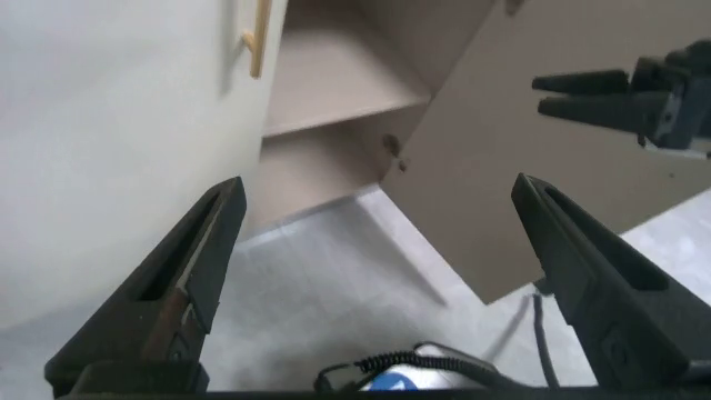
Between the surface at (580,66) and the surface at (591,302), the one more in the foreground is the surface at (591,302).
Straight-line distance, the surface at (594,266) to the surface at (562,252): 0.6 in.
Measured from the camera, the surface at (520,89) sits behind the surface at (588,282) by 18.8 in.
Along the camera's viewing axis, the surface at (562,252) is 4.3 in out.
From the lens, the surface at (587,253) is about 3.9 in away.
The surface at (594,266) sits 3.7 in from the camera.
